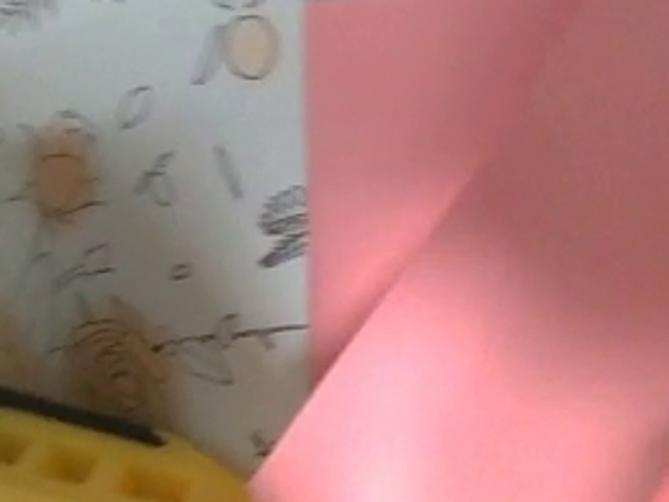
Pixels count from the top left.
- Is it the surface at (x=132, y=281) or the surface at (x=593, y=19) that's closer to the camera?
- the surface at (x=593, y=19)
- Could you estimate how far the surface at (x=497, y=248) is from the camera?
- 119 mm
- How far away from the viewer does the surface at (x=533, y=402) sit?
- 117 mm
- depth of the surface at (x=394, y=472)
- 127 mm
- What distance is the surface at (x=178, y=444) from the camera at?
- 157 mm
- Let me know the depth of the surface at (x=356, y=436).
- 130 mm
